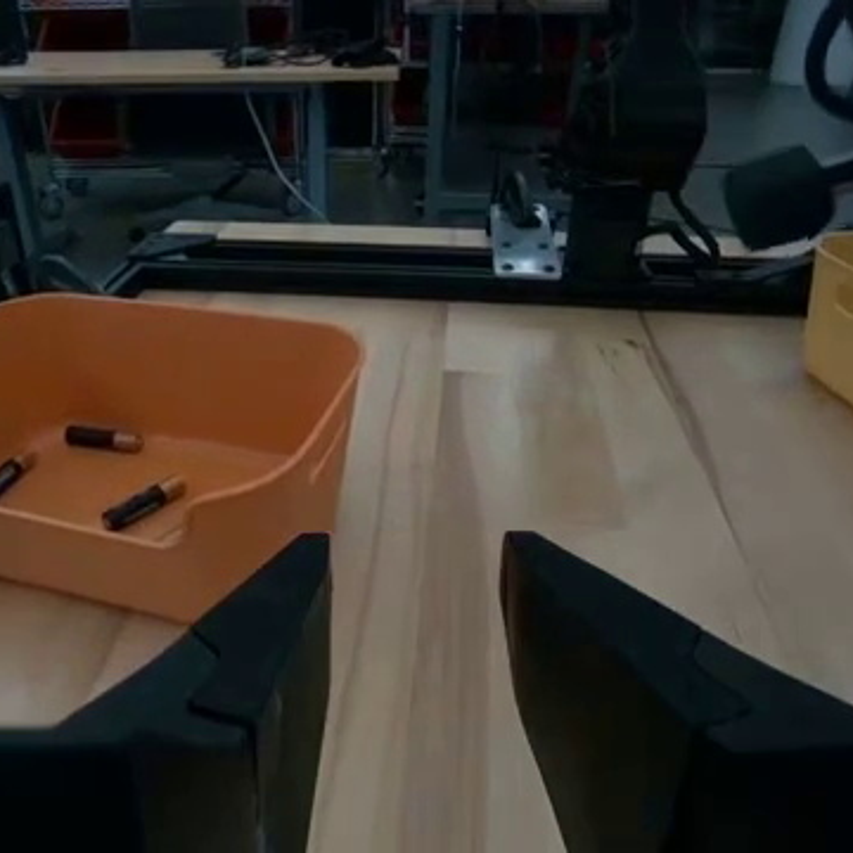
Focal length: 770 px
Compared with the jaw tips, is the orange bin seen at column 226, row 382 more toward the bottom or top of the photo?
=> top
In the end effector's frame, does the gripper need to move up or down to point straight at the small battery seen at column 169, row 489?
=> down
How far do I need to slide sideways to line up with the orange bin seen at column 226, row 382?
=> left: 6.8 centimeters
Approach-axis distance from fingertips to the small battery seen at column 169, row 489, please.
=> 24.6 centimeters
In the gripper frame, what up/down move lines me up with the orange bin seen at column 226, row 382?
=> down: 5.2 centimeters
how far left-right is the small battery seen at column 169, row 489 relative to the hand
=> left: 9.4 centimeters
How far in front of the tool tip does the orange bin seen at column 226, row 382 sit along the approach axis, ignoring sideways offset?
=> 27.5 centimeters
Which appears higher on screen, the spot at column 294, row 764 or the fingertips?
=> the fingertips
